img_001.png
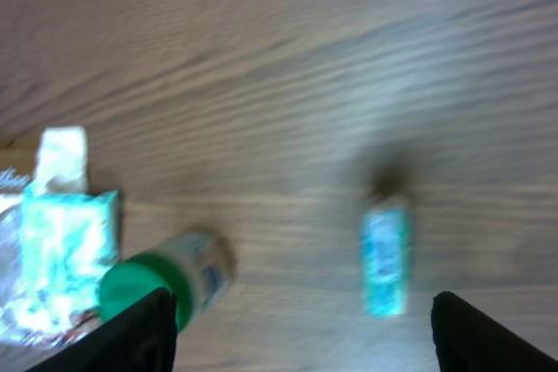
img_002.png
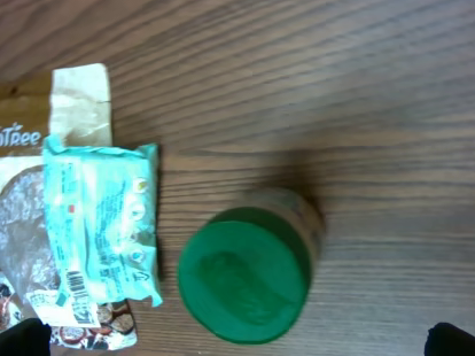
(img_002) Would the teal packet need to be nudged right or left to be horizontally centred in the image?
right
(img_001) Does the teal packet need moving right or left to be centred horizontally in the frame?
left
